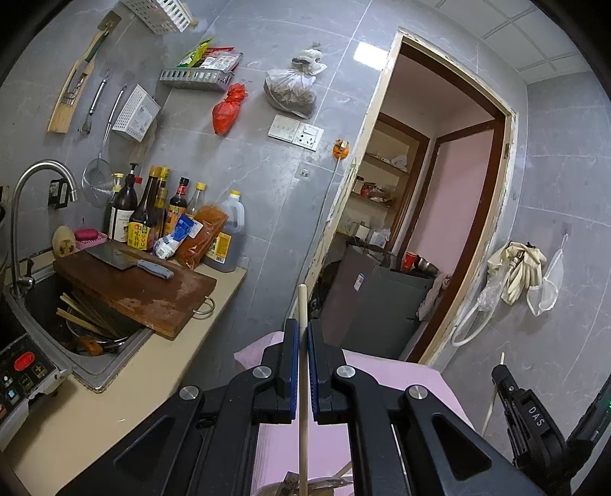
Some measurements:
the doorway @ <431, 214> distance from viewpoint	64.7 inches
camera depth of the pink floral cloth @ <400, 371>	20.3 inches
the cutting board @ <145, 290> range from camera	16.2 inches
farther of point <152, 167> and the pale wooden chopstick @ <302, 305>	Point <152, 167>
point <446, 321> behind point <181, 336> (depth)	22.6 inches
more remote of point <223, 393> and point <473, 144>	Point <473, 144>
more distant: point <102, 253> or point <136, 220>	Point <136, 220>
